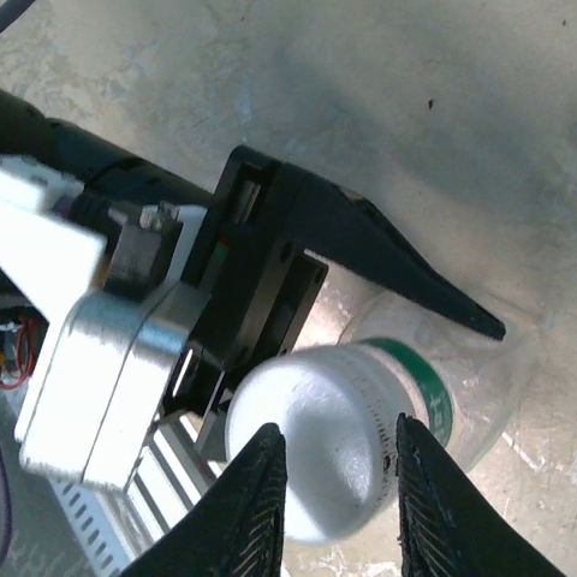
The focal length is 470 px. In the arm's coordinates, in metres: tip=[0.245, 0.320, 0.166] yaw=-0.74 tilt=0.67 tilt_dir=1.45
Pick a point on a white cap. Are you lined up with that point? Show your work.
White cap: at (309, 463)
Going straight down, the gripper lands at: (474, 362)
Gap right in the picture ≈ -0.005 m
Gap up in the picture ≈ -0.003 m
Picture right, in the arm's axes = (cos(yaw), sin(yaw)) = (cos(-0.74), sin(-0.74)) = (0.738, -0.674)
Picture up, in the arm's axes = (-sin(yaw), cos(yaw)) = (0.674, 0.738)
Move = gap right × picture right + gap up × picture up = -0.005 × (0.738, -0.674) + (-0.003) × (0.674, 0.738) = (-0.006, 0.001) m
Goal = tip + move = (0.245, 0.320) + (-0.006, 0.001) = (0.239, 0.321) m
Distance to move = √((-0.006)² + 0.001²) = 0.006 m
Lined up (within 0.02 m)? 0.006 < 0.02, so yes
